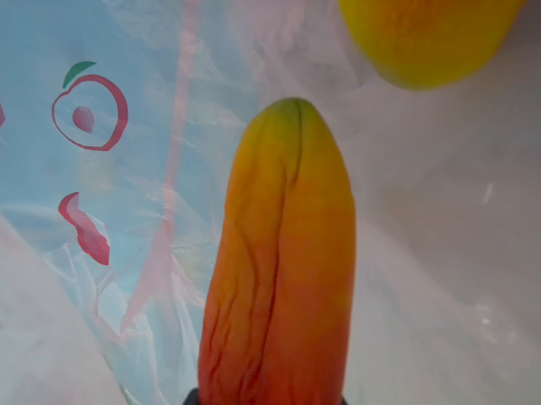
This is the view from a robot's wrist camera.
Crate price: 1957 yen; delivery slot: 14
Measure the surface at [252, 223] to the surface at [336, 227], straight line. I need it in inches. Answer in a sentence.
Between the surface at [252, 223] and the surface at [336, 227], the distance is 0.8 in.
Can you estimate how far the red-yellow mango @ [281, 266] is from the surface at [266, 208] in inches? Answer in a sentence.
As the crow flies, the surface at [266, 208] to the red-yellow mango @ [281, 266] is 0.6 in.
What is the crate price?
1957 yen
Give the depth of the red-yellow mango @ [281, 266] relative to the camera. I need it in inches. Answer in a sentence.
From the look of it, the red-yellow mango @ [281, 266] is 3.0 in from the camera.
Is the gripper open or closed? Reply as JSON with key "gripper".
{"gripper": "open"}
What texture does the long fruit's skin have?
lengthwise wrinkles and creases
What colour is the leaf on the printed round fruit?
The printed leaf is green.
